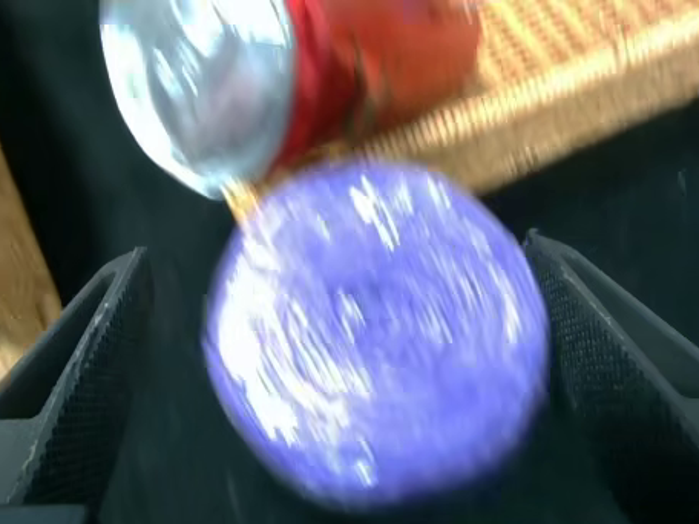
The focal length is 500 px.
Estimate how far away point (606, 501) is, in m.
0.177
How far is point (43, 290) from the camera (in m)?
0.200
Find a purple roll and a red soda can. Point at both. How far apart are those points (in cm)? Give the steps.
Purple roll: at (374, 342), depth ≈ 8.7 cm
Red soda can: at (252, 78), depth ≈ 10.0 cm
Difference in the image plane ≈ 5.6 cm
Depth difference = 10.0 − 8.7 = 1.3 cm
Straight-line distance = √(difference in the image plane² + depth difference²) = √(5.6² + 1.3²) = 5.7 cm
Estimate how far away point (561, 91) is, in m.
0.166
